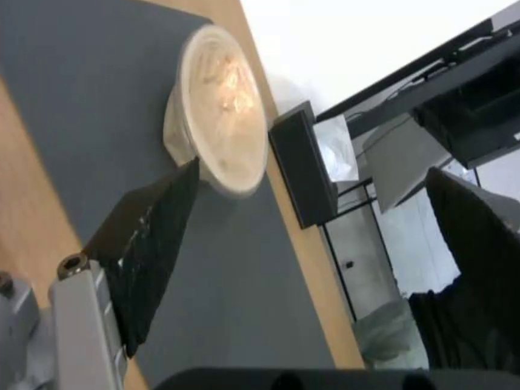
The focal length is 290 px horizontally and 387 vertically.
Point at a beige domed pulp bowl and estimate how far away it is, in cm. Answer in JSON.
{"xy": [216, 123], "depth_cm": 37.9}
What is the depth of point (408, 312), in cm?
121.1
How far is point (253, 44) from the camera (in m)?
0.743
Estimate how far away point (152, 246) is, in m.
0.088
